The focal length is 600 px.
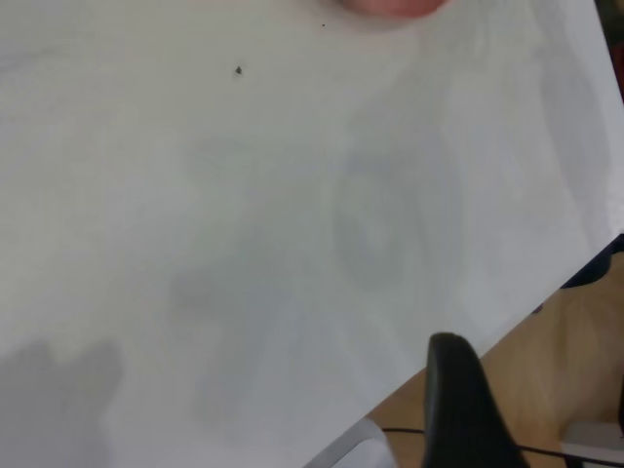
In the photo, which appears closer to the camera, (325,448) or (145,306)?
(145,306)

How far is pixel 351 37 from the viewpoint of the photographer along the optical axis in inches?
17.34

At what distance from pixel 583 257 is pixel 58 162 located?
49.7cm

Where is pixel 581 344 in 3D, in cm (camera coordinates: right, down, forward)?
(94.2, 37.2, 216.0)

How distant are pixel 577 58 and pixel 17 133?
573mm

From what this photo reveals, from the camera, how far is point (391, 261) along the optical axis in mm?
434

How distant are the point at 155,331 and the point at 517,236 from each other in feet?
1.130

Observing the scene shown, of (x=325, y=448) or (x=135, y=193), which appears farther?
(x=325, y=448)

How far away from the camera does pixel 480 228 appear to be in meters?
0.504

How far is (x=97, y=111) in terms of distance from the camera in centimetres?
31.6

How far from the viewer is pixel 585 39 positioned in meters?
0.665

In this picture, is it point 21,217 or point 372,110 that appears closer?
point 21,217

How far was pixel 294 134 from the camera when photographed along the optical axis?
39.5 cm

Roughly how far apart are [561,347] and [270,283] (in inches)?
76.23

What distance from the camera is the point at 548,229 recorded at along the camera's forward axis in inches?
22.33

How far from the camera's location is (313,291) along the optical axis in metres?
0.387

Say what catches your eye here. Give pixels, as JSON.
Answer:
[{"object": "pink plate", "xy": [390, 7]}]

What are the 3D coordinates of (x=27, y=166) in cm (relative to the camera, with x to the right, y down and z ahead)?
(-14.1, -3.6, 29.2)
